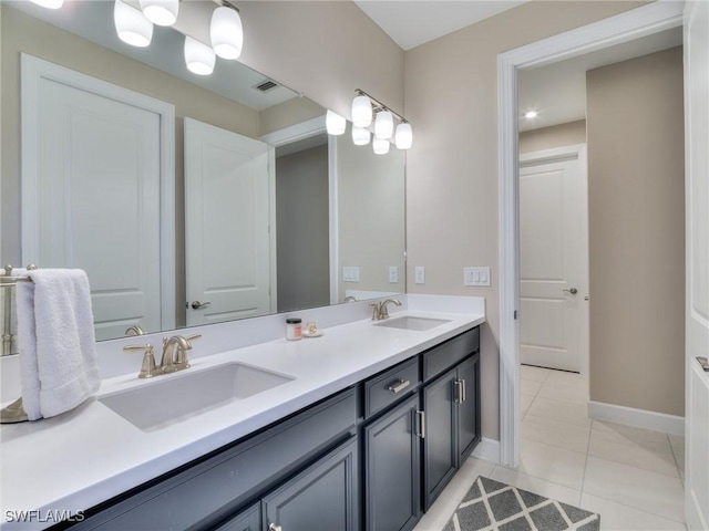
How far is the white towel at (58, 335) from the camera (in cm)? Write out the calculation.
Endpoints: (51, 268), (61, 414)
Actual size ≈ 30.2 cm
Size in the image = √((61 − 51)² + (414 − 268)²) = 146 px
Focal length ≈ 360 px
Distance = focal length × actual size / size in the image = 360 × 30.2 / 146 = 74.5 cm
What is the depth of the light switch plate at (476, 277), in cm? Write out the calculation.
Endpoints: (463, 276), (490, 276)
Actual size ≈ 16.0 cm
Size in the image = 490 − 463 = 27 px
Distance = focal length × actual size / size in the image = 360 × 16.0 / 27 = 213.3 cm
